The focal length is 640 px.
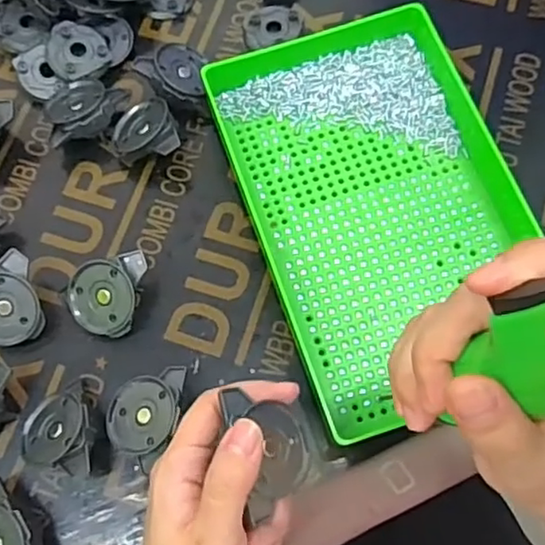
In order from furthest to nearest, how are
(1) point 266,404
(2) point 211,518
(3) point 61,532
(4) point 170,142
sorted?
(4) point 170,142 → (3) point 61,532 → (1) point 266,404 → (2) point 211,518

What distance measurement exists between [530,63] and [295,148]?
0.173m

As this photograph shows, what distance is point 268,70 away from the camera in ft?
1.396

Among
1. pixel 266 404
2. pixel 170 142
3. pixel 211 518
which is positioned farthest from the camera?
pixel 170 142

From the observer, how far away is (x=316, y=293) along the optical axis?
0.380 metres

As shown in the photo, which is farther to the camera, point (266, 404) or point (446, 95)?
point (446, 95)

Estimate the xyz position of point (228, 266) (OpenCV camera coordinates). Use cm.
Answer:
(-2.8, -0.4, 40.0)

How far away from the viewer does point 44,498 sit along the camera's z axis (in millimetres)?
349

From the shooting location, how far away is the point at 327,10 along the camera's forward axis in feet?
1.537

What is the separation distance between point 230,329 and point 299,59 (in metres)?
0.184

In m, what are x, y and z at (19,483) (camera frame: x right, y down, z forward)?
(-0.144, 0.120, 0.352)

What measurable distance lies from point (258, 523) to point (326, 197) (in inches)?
7.90

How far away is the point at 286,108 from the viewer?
0.422m

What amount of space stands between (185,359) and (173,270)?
58mm

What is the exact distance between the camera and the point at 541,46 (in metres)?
0.455

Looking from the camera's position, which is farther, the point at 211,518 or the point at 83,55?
the point at 83,55

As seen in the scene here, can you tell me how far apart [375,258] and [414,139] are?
0.277ft

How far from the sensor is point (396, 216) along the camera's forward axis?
0.398m

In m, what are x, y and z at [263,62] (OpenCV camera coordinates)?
(-0.006, -0.137, 0.426)

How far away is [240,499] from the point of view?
0.272 metres

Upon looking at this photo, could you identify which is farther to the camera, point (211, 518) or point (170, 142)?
point (170, 142)

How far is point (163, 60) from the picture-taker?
42.1cm

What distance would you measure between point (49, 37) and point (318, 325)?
266 millimetres
